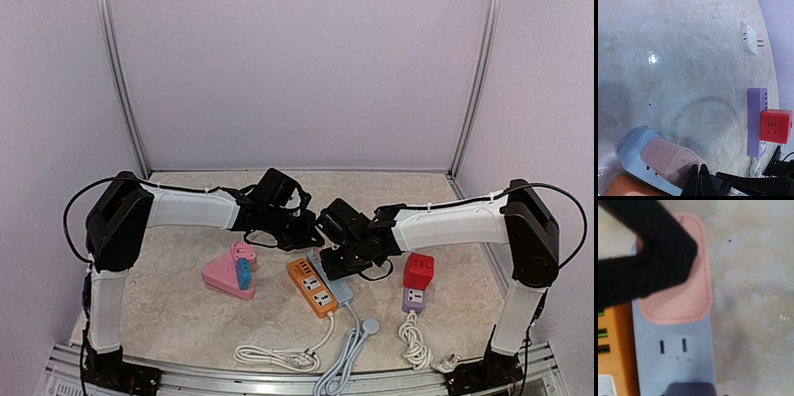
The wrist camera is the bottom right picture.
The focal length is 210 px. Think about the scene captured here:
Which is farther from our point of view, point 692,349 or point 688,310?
point 692,349

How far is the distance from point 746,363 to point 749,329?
24 millimetres

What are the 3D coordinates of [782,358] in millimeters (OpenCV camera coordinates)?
(62, 43, 141)

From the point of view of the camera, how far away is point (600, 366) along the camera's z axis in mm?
101

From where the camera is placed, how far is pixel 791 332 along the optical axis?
0.468ft

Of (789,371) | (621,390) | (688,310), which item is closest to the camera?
(688,310)

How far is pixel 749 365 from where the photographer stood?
141mm

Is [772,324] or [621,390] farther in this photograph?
[772,324]

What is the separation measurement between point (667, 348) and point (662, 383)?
0.02 meters

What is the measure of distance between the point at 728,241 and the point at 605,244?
0.09m

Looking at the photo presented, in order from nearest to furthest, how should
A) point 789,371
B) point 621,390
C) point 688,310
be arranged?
point 688,310 → point 621,390 → point 789,371

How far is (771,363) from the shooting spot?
0.14m

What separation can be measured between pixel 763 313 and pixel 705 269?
0.267 ft

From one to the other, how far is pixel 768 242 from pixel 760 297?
0.04m

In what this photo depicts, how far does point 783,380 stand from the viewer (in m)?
0.14

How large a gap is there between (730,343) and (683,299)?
0.257ft

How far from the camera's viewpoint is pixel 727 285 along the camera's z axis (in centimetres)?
14.5

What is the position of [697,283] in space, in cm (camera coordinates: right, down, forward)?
(0.1, -0.5, 7.9)

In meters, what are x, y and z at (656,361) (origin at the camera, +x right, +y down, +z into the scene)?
(-0.022, 0.036, 0.113)

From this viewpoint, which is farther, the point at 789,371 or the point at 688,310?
the point at 789,371

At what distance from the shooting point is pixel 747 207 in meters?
0.15

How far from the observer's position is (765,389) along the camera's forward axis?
140 millimetres

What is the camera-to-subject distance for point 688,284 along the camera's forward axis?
7.9 centimetres
